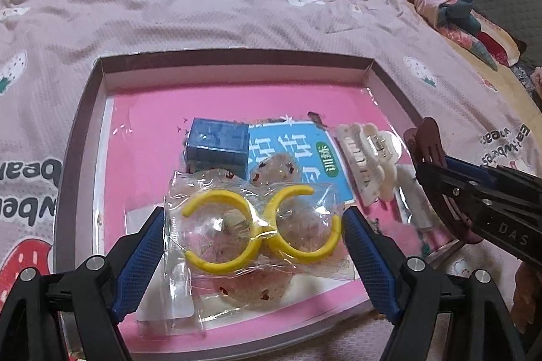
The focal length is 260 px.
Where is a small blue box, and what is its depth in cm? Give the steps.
Pixel: (217, 144)
Edges: (184, 144), (249, 151)
Apparent size = √((249 - 184)² + (151 - 144)²) = 65 px
Real size ≈ 4.4 cm
Depth = focal length · real size / apparent size = 260 · 4.4 / 65 = 17.6 cm
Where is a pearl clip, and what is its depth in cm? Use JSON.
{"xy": [368, 163], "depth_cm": 19.0}
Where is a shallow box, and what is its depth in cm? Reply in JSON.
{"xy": [83, 113], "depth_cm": 16.1}
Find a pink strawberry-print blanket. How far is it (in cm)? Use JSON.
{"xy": [214, 2], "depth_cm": 34.4}
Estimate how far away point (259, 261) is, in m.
0.10
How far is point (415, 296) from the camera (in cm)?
5.3
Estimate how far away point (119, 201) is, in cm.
15.9
